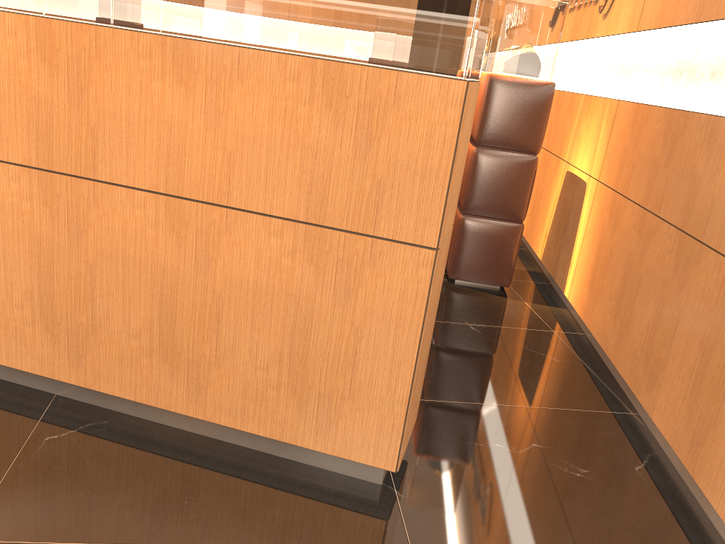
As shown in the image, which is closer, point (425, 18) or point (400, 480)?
point (425, 18)

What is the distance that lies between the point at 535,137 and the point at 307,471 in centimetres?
297

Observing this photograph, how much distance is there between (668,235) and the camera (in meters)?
3.11

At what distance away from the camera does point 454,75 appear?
75.4 inches

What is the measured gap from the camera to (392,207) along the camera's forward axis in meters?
2.06

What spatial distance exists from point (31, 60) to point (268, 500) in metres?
1.71

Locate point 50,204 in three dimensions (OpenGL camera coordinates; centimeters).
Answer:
(-113, 25, -236)

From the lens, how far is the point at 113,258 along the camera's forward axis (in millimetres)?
2360

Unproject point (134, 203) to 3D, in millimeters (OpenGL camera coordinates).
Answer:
(-795, 239, -2279)

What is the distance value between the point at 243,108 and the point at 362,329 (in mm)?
817

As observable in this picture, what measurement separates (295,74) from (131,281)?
97 centimetres

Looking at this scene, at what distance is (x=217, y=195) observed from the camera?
2195 mm

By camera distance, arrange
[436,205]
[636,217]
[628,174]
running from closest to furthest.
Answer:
[436,205], [636,217], [628,174]

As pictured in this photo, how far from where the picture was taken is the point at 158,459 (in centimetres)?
236

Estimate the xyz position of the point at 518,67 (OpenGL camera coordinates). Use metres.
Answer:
(1.04, 1.36, -4.37)

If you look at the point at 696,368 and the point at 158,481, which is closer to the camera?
the point at 158,481

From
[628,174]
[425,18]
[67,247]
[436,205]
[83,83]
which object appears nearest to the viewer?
[425,18]

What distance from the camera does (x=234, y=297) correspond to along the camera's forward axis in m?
2.28

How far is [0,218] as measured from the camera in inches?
95.8

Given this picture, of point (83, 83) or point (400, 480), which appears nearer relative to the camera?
point (83, 83)

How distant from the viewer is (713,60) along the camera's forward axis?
2948 millimetres

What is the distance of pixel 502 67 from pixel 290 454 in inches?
120

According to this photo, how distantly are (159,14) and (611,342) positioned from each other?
2.80 metres
